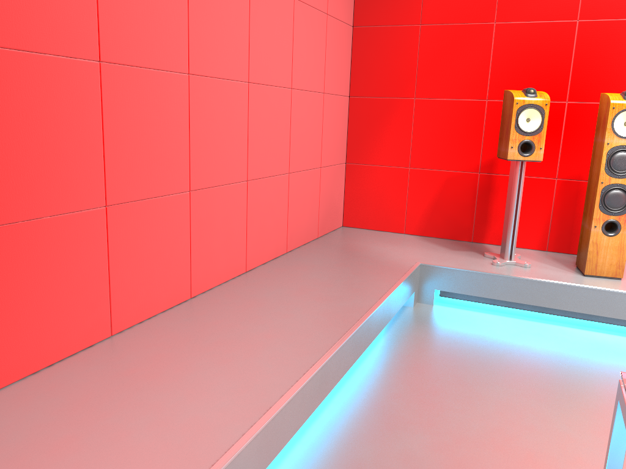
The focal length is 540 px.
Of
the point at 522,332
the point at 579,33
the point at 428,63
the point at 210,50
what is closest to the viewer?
the point at 210,50

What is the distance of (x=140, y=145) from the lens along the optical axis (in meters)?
2.07

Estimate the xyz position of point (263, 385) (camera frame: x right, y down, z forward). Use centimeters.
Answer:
(-16, 48, 174)

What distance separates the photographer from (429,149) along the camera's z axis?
392 cm

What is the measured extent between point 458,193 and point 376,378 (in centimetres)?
196

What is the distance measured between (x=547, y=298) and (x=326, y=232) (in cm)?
160

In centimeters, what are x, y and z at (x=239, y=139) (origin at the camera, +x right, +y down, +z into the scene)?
(-37, -48, 273)

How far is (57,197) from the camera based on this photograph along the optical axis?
1.75 m

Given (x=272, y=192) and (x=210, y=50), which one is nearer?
(x=210, y=50)

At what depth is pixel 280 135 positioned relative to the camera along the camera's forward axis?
3.14 metres

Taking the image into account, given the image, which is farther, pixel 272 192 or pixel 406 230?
pixel 406 230

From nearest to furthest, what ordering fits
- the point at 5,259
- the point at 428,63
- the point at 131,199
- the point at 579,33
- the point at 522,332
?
the point at 5,259, the point at 131,199, the point at 522,332, the point at 579,33, the point at 428,63

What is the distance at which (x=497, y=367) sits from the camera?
2.49 meters

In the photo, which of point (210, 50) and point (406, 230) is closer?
point (210, 50)

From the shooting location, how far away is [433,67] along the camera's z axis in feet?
12.5

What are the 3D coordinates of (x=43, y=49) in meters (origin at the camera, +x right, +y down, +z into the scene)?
(-0.81, -0.56, 1.64)

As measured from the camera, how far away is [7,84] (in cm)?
154

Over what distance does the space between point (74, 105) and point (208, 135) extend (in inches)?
30.3

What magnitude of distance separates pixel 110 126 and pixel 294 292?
117 cm

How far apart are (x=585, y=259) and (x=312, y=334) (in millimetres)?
1887

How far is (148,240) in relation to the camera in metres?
2.18

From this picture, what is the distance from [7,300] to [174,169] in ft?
2.87

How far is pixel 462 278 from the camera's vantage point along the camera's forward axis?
3.20m
